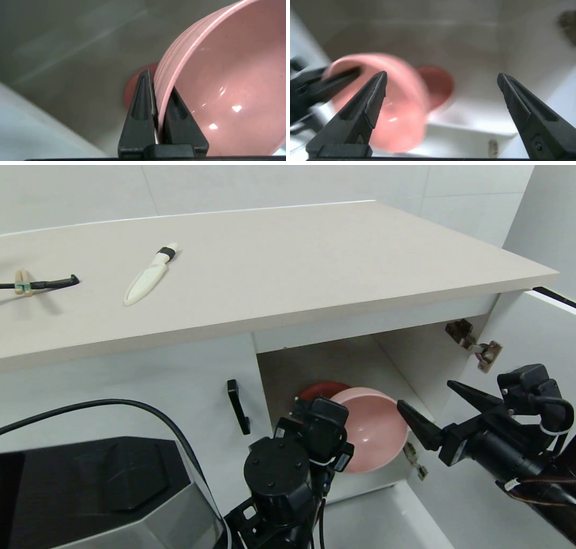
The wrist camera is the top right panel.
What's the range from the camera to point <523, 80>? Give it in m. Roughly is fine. The camera is 0.30 m from point <523, 80>.
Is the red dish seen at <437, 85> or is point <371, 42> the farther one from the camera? Point <371, 42> sits farther back.
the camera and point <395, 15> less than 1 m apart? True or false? true
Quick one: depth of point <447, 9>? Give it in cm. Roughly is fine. 59 cm.
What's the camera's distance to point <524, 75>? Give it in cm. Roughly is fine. I'd estimate 30 cm.
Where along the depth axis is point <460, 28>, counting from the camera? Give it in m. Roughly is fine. It's 0.64 m away.
